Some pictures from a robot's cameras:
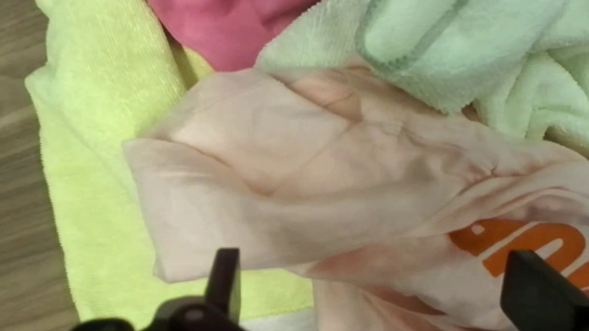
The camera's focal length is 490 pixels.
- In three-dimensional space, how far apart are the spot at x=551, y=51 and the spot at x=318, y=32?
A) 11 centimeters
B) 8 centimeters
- A) 11 centimeters
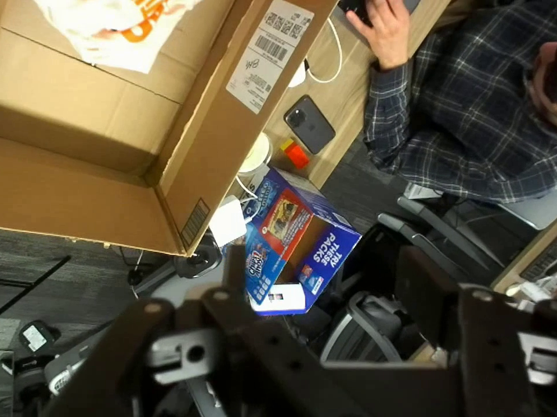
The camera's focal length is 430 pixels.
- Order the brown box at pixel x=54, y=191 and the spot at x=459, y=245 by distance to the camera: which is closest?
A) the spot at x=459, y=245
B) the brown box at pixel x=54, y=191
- B) the brown box at pixel x=54, y=191
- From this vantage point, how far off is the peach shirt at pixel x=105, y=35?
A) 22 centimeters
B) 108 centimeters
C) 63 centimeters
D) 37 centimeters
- C) 63 centimeters
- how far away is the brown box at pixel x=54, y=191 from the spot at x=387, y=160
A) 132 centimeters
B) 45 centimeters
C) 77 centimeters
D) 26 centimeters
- C) 77 centimeters
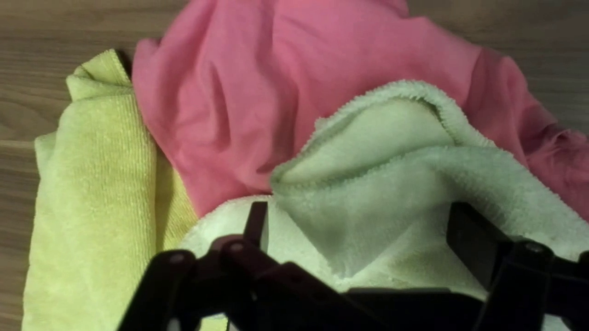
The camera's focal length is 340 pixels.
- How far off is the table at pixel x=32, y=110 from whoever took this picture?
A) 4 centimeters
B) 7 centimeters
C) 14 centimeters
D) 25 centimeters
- D) 25 centimeters
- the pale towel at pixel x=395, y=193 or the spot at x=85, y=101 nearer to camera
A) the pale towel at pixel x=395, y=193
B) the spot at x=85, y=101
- A) the pale towel at pixel x=395, y=193
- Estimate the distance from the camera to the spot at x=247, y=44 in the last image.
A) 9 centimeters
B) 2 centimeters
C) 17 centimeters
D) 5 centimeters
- C) 17 centimeters
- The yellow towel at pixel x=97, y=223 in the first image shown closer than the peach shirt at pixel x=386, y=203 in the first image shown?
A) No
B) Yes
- A) No
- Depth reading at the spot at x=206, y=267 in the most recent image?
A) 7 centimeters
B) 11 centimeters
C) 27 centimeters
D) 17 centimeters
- B) 11 centimeters
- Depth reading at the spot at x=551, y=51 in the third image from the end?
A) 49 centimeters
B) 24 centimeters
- B) 24 centimeters
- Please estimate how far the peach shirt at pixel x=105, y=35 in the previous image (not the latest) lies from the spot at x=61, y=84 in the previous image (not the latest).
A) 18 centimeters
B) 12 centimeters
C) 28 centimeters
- B) 12 centimeters
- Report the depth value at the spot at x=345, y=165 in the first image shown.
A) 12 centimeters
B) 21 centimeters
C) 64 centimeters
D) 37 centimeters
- B) 21 centimeters
